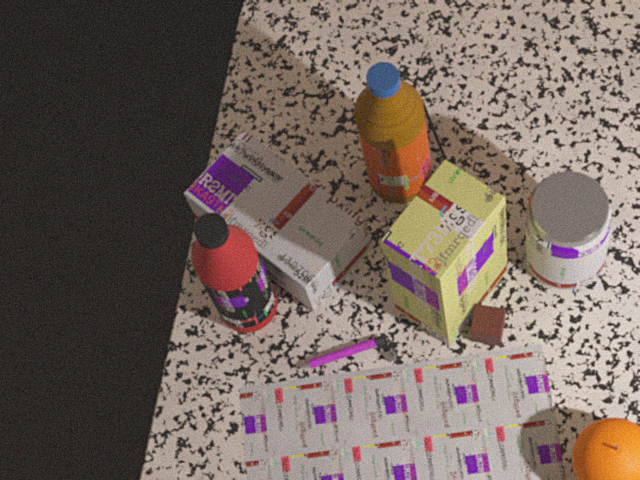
Q: Is the box near (446,251) or pixel (185,230) the nearer one?
A: The box near (446,251) is nearer the lens.
Q: Let me know the depth of pixel (210,73). I need it in metres.
A: Approximately 2.65 m.
Q: Which of these is closer to the viewer: pixel (446,44) or the bottle near (233,274)?
A: The bottle near (233,274), by the look of it.
Q: distance from camera to the cube near (487,324)? I need it in metres.
A: About 1.35 m from the camera.
Q: what's the real distance the box near (446,251) to the bottle near (233,274)
I need it in metres.
A: approx 0.20 m
Q: How far does pixel (185,230) sit from the cube near (487,324)? I need it in metres.
A: Around 1.24 m, point to point.
